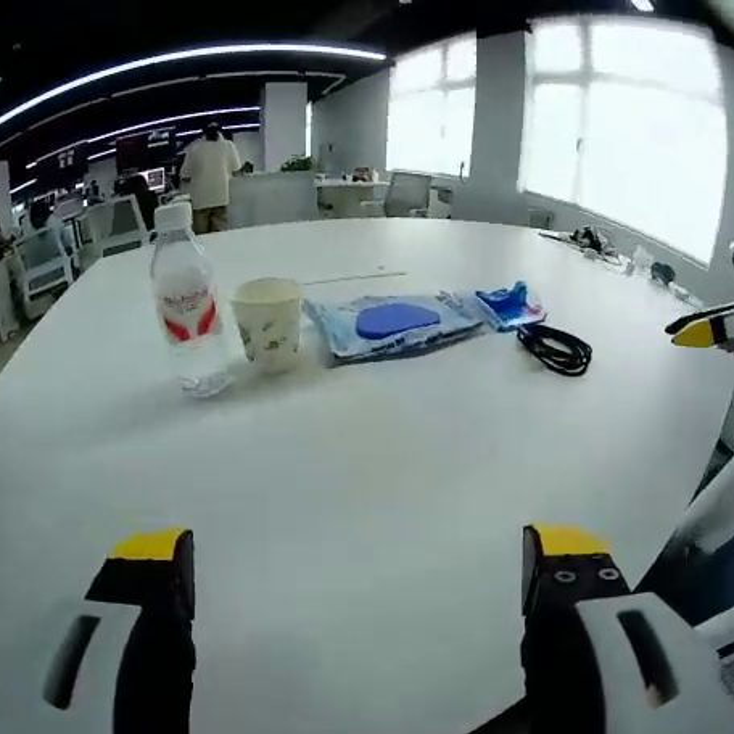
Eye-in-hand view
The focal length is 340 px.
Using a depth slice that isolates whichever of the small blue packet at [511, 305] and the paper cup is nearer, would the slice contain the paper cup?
yes
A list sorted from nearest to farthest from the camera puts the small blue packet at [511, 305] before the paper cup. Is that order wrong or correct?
wrong
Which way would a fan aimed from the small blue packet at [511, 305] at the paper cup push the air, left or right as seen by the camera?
left
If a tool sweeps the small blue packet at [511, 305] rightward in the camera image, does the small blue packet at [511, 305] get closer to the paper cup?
no
